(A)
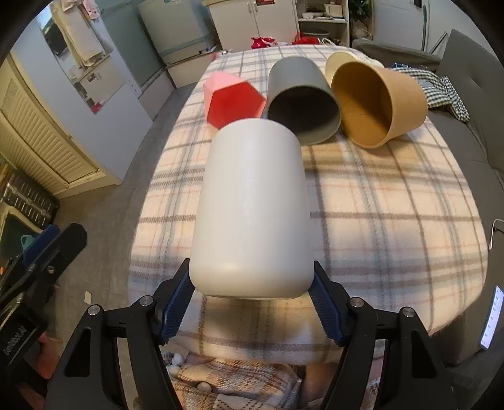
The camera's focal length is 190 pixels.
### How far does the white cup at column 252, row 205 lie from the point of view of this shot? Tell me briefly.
0.090 m, roughly.

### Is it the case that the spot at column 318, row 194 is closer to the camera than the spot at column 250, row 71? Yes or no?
Yes.

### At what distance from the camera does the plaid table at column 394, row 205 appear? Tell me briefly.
Maybe 0.137 m.

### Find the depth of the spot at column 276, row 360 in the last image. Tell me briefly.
Close to 0.104 m.

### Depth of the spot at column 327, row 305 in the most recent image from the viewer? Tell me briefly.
0.077 m.

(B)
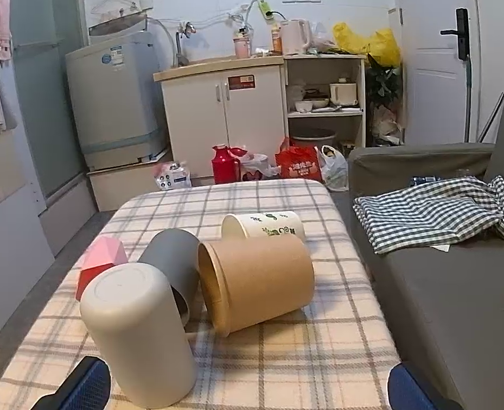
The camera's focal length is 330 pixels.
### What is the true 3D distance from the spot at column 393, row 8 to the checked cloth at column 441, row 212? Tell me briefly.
approx 1.805 m

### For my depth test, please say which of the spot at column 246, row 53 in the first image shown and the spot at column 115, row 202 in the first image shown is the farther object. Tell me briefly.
The spot at column 115, row 202 in the first image shown sits farther back.

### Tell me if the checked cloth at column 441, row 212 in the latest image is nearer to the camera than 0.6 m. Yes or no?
No.

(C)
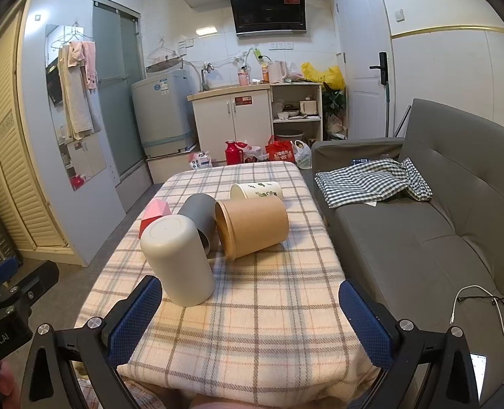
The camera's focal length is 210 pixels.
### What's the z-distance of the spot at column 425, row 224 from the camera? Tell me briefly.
It's roughly 0.590 m from the lens.

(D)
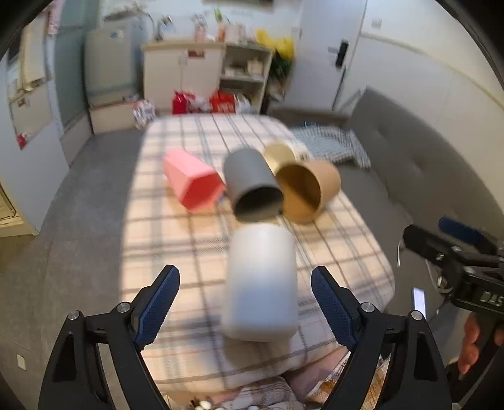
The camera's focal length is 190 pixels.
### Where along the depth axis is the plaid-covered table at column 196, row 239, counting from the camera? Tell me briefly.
About 0.239 m.

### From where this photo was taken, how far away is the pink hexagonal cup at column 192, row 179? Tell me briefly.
Estimated at 0.225 m.

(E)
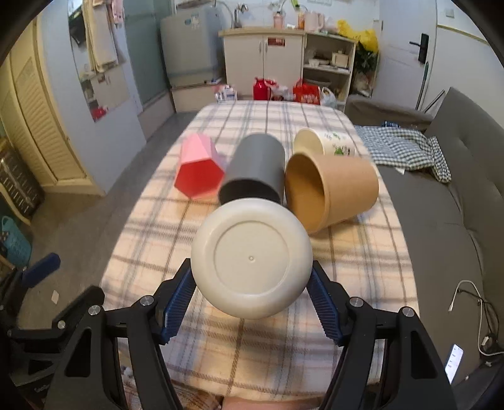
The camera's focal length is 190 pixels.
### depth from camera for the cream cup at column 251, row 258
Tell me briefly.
Its depth is about 0.095 m.

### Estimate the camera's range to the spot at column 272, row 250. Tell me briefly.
The camera is 0.096 m from the spot at column 272, row 250.

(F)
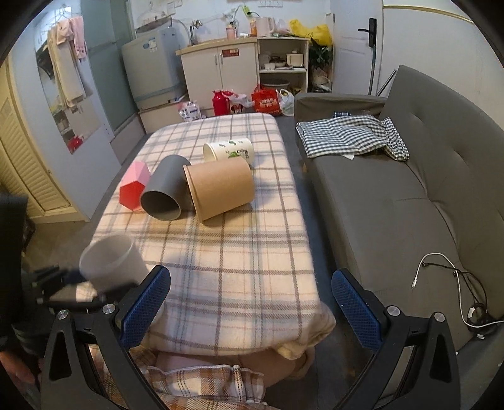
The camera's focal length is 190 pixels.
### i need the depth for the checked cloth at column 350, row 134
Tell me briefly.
The camera is 0.746 m from the checked cloth at column 350, row 134.

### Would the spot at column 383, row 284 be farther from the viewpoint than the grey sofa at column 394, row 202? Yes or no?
No.

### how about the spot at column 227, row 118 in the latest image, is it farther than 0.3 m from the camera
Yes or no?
Yes.

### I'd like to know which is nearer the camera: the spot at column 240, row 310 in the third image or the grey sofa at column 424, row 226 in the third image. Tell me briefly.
The nearer one is the spot at column 240, row 310 in the third image.

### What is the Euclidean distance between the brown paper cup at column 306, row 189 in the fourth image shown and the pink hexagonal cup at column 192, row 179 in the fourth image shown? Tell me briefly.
Close to 0.206 m.

